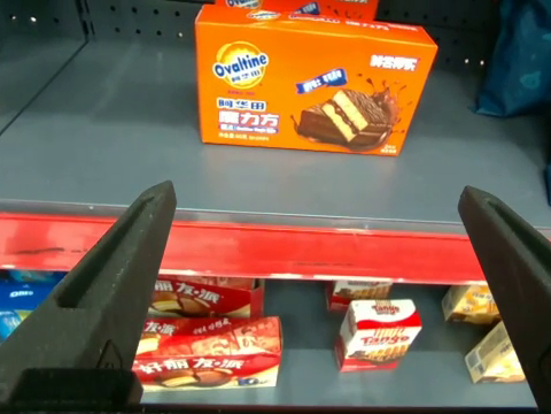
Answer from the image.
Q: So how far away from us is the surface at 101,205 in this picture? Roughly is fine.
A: roughly 271 mm
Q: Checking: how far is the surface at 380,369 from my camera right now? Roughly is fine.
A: roughly 603 mm
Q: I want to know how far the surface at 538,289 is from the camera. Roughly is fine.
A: roughly 80 mm
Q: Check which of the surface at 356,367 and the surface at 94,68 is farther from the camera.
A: the surface at 356,367
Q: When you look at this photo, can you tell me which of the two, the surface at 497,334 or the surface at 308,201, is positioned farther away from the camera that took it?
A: the surface at 497,334
